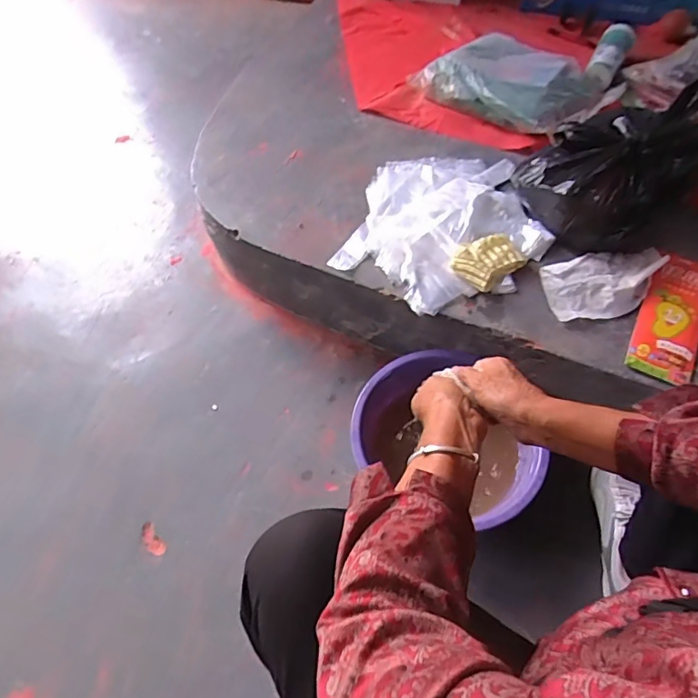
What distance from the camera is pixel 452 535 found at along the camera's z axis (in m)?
0.362

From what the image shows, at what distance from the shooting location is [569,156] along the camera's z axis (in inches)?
34.10

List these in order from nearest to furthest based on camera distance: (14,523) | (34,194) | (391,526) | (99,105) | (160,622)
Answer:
(391,526), (160,622), (14,523), (34,194), (99,105)

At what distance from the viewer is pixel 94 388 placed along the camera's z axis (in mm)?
944

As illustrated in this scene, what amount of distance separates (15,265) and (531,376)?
1.118 meters

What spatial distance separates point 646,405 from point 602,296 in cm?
44.3

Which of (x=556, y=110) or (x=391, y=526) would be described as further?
(x=556, y=110)

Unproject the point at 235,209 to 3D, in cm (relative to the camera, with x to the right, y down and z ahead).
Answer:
(-20.4, -25.2, 90.8)

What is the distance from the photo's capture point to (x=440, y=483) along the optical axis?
1.281 ft

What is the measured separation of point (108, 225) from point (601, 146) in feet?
3.366

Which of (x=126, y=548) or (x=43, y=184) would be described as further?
(x=43, y=184)

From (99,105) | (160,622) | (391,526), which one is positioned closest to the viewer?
(391,526)

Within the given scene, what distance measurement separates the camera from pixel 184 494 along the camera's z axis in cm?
83.4

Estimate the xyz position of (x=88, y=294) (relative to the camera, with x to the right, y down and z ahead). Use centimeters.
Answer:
(-55.4, -11.7, 107.0)

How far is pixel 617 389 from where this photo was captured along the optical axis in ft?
2.523

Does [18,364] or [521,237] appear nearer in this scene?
[521,237]

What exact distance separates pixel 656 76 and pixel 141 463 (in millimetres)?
1384

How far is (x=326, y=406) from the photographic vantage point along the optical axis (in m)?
0.919

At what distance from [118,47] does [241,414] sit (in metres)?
1.335

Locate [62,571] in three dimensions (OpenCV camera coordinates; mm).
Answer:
(-443, 343, 778)

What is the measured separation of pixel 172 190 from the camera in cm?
120.8

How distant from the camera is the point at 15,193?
4.141 feet

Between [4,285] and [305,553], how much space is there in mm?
1050
